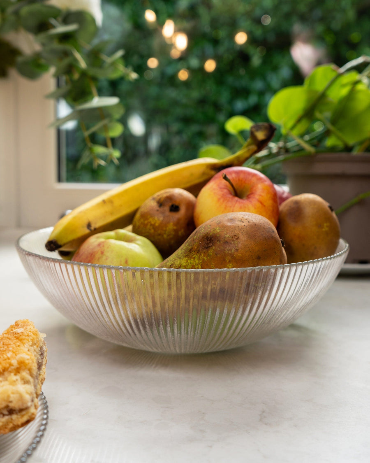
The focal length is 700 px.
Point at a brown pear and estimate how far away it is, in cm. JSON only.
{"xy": [229, 244], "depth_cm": 52.1}
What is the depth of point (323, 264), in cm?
52.8
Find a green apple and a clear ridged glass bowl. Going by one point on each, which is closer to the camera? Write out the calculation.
Green apple: at (118, 250), depth ≈ 58.4 cm
Clear ridged glass bowl: at (176, 299), depth ≈ 49.7 cm
Depths: 49.7 < 58.4
Closer: clear ridged glass bowl
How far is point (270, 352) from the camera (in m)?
0.572
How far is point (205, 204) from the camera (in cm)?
63.6
